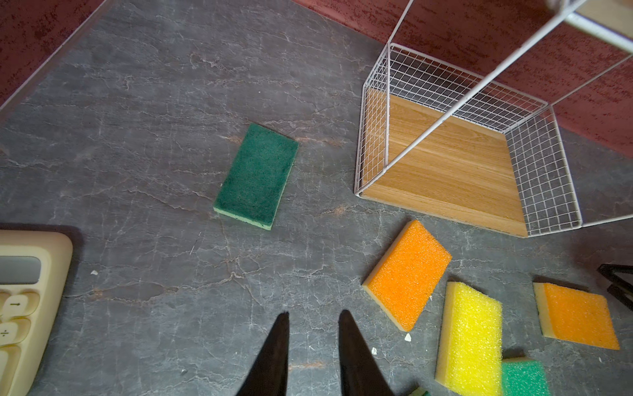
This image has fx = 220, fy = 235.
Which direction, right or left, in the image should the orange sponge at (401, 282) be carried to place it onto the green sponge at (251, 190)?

left

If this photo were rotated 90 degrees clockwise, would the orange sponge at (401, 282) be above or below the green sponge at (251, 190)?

below

